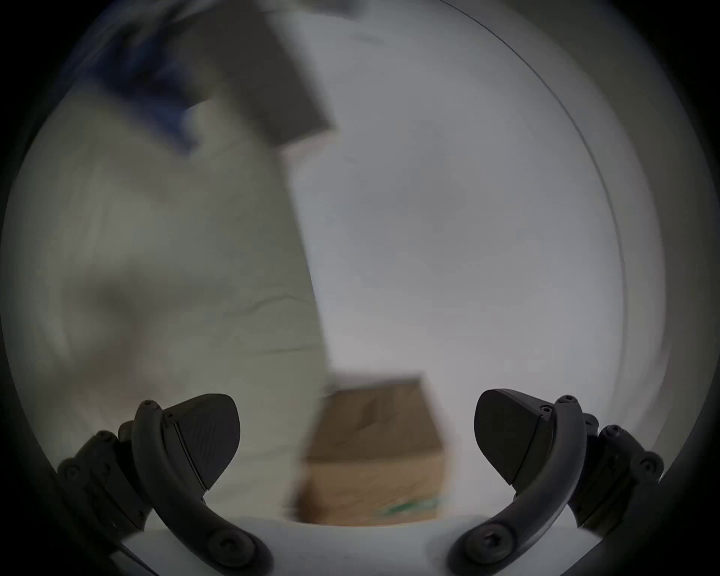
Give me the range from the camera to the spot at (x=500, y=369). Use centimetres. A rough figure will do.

107 centimetres.

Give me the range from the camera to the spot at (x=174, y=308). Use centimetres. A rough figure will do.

27 centimetres.

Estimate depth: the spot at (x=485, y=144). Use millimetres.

1085 millimetres.

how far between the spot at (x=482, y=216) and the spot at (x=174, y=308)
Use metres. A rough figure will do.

1.40 metres.

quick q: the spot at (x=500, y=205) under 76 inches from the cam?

Yes.

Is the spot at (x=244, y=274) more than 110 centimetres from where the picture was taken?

No.

